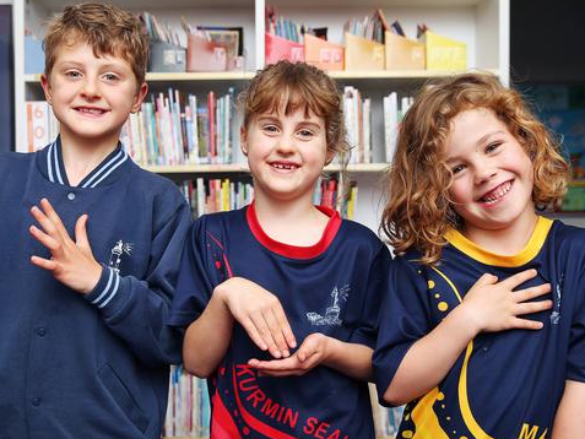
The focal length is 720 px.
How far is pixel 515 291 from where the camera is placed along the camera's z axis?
3.73ft

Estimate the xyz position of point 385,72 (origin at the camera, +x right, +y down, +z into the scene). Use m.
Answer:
(0.34, -0.54, 2.66)

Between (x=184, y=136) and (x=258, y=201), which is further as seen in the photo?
(x=184, y=136)

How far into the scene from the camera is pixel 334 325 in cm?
116

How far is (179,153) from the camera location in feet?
8.78

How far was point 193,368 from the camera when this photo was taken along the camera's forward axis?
3.89 ft

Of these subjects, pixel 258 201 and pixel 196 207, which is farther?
pixel 196 207

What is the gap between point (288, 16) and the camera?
2970 millimetres

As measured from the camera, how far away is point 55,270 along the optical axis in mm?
1056

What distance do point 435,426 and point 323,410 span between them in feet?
0.57

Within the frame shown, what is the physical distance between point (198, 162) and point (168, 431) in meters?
1.01

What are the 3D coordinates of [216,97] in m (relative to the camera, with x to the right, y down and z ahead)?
(-0.30, -0.49, 2.87)

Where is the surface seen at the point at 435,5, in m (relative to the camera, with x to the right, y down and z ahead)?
(0.58, -0.87, 2.97)

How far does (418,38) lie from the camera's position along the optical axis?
2.87m

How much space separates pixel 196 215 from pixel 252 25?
84cm

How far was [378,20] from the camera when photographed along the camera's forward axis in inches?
109

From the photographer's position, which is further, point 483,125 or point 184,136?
point 184,136

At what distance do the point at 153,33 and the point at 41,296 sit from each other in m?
1.75

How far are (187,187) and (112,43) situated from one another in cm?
151

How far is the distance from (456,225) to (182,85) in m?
1.81

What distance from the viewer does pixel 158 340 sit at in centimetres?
114
